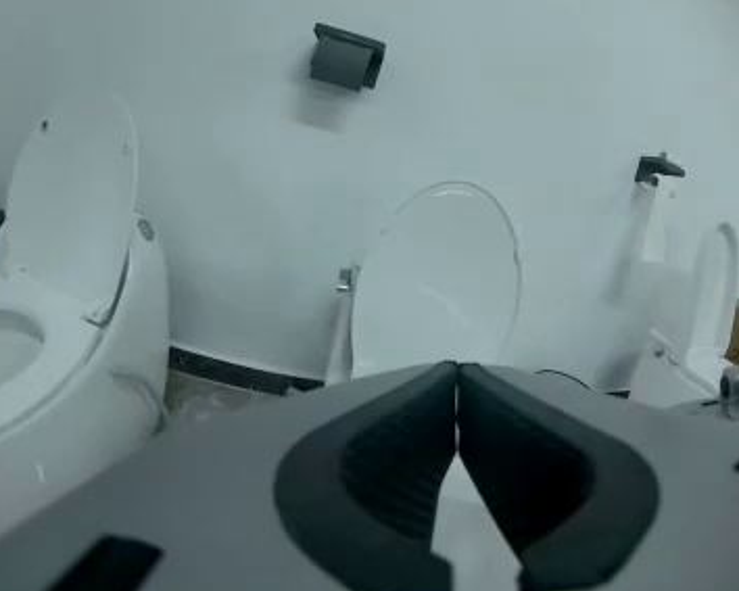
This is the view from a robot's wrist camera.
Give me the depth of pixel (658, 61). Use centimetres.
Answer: 60.6 cm, roughly.
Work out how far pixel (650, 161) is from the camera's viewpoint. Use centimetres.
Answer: 73.4 cm from the camera.
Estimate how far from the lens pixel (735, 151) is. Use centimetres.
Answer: Somewhere near 72.5 cm.
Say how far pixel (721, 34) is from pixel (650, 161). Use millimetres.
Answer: Around 851 mm, point to point.
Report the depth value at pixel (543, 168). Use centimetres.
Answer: 79.8 cm.
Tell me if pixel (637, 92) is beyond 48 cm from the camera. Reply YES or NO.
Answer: YES.
